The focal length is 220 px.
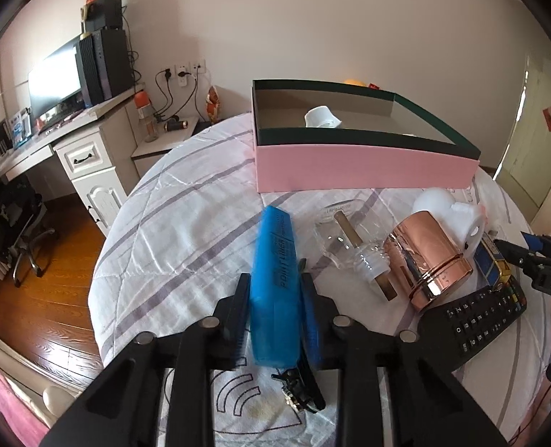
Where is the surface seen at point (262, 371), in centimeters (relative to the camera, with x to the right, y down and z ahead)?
(-0.6, 7.4, 9.2)

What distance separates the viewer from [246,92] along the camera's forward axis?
1.094m

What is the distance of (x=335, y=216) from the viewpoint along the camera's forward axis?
0.153m

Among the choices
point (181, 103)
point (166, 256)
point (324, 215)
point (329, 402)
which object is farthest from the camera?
point (181, 103)

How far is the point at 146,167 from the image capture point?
3.008 feet

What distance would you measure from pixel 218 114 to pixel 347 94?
3.099 feet

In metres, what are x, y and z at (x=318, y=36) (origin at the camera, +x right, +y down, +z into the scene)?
(0.241, -1.046, 0.887)

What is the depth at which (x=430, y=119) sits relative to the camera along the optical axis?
26.3 centimetres

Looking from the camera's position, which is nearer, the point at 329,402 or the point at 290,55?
the point at 329,402

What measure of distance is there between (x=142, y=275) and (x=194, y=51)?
4.103 ft

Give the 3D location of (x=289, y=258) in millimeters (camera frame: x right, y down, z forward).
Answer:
(8, 19, 120)

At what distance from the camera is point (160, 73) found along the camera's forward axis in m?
0.893

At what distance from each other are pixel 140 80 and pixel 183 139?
1.768 feet

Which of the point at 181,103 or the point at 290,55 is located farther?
the point at 181,103

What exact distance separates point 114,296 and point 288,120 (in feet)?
1.018

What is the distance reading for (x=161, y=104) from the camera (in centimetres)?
103.0

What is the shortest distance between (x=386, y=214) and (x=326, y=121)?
104mm

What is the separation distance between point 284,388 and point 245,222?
116 mm

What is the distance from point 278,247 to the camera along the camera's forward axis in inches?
4.83

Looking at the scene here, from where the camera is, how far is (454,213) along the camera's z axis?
12.1cm

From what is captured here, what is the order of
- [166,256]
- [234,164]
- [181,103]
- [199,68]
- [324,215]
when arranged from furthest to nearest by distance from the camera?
[181,103] → [199,68] → [234,164] → [324,215] → [166,256]

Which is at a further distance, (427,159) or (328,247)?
(427,159)

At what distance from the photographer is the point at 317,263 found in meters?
0.140
